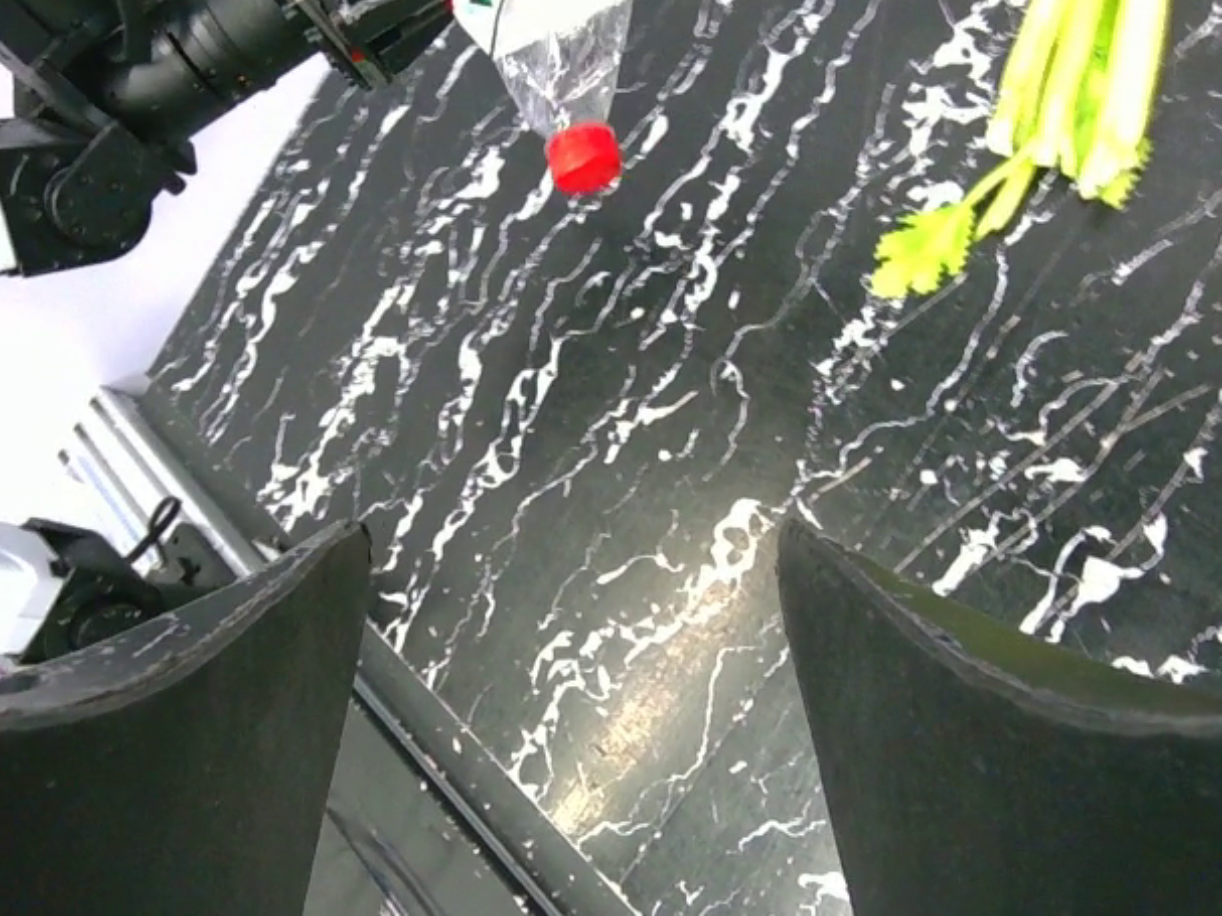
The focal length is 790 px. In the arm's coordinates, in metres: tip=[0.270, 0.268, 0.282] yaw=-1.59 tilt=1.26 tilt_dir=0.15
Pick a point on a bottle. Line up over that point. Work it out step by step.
Bottle: pixel (548, 11)
Going straight down, the gripper lands at: (857, 649)
Gap right in the image ≈ -0.066 m
Gap up in the image ≈ 0.266 m
Image right, in the arm's axes = (cos(yaw), sin(yaw)) = (cos(-1.59), sin(-1.59)) = (-0.019, -1.000)
Image up, in the arm's axes = (-sin(yaw), cos(yaw)) = (1.000, -0.019)
Move = gap right × image right + gap up × image up = -0.066 × (-0.019, -1.000) + 0.266 × (1.000, -0.019) = (0.267, 0.061) m
Goal = tip + move = (0.270, 0.268) + (0.267, 0.061) = (0.537, 0.329) m
Length of the move = √(0.267² + 0.061²) = 0.274 m
Lined up already (within 0.02 m)? 0.274 ≥ 0.02, so no
